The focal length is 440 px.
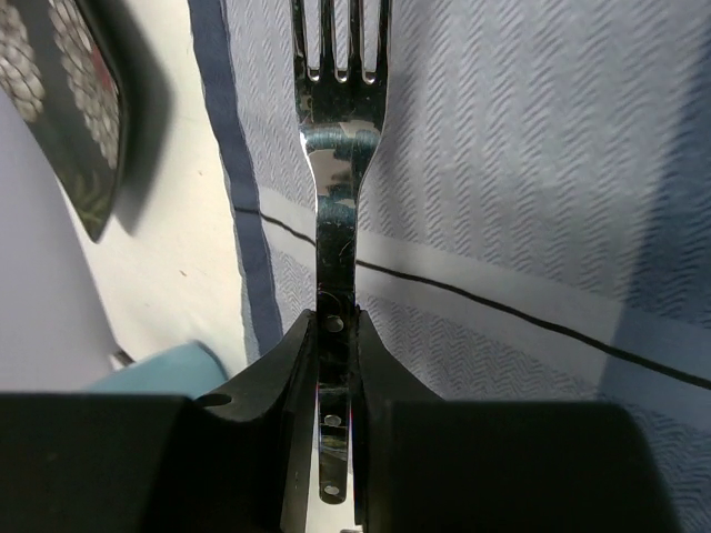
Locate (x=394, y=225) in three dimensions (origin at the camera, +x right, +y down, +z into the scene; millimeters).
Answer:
(14, -16, 152)

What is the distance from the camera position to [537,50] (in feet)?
0.329

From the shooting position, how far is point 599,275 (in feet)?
0.366

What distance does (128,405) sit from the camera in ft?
0.110

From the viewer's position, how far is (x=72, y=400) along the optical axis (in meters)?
0.034

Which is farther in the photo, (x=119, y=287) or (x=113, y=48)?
(x=119, y=287)

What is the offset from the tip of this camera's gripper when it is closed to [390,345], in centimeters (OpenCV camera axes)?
(2.1, 1.3, 3.0)

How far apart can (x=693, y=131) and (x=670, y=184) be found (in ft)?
0.037

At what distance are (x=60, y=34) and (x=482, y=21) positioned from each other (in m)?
0.293

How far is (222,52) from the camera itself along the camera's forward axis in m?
0.177

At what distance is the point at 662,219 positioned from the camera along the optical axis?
0.318 feet

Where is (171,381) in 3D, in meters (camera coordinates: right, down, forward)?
(-0.136, 0.080, 0.320)

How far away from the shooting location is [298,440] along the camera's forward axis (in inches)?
2.95

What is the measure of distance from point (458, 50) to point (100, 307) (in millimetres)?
599

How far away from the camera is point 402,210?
146 millimetres

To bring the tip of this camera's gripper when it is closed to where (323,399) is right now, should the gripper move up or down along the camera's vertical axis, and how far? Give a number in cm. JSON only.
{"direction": "down", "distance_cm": 2.1}

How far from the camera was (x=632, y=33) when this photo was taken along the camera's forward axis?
8.7 cm

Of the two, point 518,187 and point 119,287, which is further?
point 119,287

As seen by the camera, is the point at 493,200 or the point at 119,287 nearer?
the point at 493,200

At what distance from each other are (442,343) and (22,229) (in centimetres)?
51.9

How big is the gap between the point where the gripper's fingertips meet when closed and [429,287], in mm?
34

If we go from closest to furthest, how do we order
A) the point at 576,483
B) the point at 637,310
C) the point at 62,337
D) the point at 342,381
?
the point at 576,483 → the point at 637,310 → the point at 342,381 → the point at 62,337

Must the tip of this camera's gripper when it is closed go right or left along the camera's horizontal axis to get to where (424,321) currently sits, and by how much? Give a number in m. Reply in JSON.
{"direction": "right", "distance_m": 0.032}

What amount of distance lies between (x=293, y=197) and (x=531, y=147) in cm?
10.2

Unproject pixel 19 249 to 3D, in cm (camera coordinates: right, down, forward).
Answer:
(-37.8, -2.7, 48.3)

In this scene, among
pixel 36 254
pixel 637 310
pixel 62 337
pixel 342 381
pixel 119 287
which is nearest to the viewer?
pixel 637 310

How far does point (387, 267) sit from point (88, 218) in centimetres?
29.9
